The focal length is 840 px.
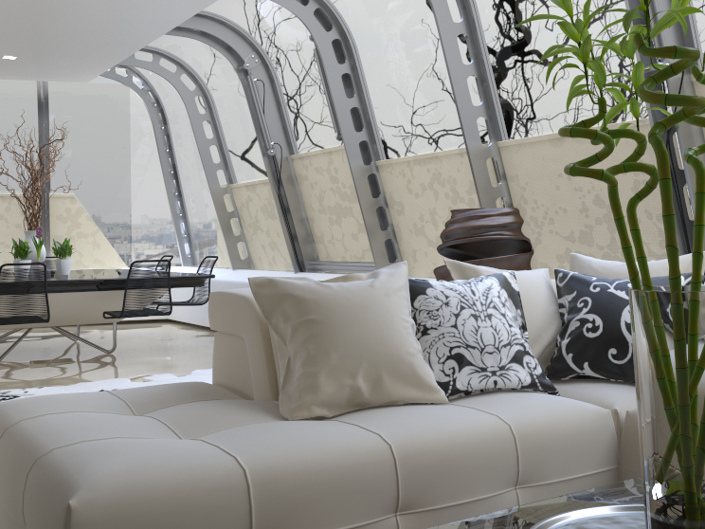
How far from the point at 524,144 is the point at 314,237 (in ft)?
10.8

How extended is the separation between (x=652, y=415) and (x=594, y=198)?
13.2 feet

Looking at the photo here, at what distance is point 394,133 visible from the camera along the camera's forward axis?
703 centimetres

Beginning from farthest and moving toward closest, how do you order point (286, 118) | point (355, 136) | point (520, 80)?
point (286, 118)
point (355, 136)
point (520, 80)

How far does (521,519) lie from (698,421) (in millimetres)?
508

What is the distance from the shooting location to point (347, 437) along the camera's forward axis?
2.43 metres

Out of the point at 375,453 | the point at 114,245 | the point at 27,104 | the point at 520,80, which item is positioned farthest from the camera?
the point at 114,245

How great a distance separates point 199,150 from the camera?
969cm

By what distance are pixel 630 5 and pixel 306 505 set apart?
11.2ft

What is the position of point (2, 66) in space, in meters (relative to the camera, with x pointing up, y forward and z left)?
(2.04, 8.57, 3.62)

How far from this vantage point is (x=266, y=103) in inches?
329

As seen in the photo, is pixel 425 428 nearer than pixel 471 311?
Yes

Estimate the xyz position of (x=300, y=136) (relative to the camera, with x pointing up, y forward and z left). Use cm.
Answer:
(127, 831, 51)

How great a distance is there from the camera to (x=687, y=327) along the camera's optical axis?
1.52 meters

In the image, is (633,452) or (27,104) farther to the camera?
(27,104)

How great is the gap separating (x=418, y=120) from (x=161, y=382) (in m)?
2.85

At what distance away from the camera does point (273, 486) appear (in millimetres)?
2196

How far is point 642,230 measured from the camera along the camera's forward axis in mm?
5182

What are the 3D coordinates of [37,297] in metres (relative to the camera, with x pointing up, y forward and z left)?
(-0.28, 7.10, 2.67)

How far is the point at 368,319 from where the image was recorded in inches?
112

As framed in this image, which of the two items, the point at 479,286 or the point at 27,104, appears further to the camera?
the point at 27,104

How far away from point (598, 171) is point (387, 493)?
3.91 feet

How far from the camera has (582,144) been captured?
210 inches
